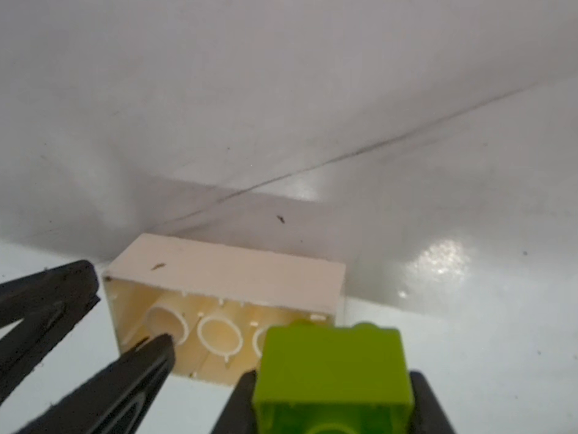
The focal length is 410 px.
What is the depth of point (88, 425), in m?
0.088
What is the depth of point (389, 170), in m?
0.108
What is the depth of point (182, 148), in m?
0.117
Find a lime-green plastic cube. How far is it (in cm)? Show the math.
Location: (332, 393)
Edges: (256, 415), (408, 418)
Size in the image = sqrt((408 - 256)**2 + (418 - 415)**2) = 152 px
Real size ~ 3.0 cm
Depth = focal length * real size / size in the image = 410 * 3.0 / 152 = 8.1 cm
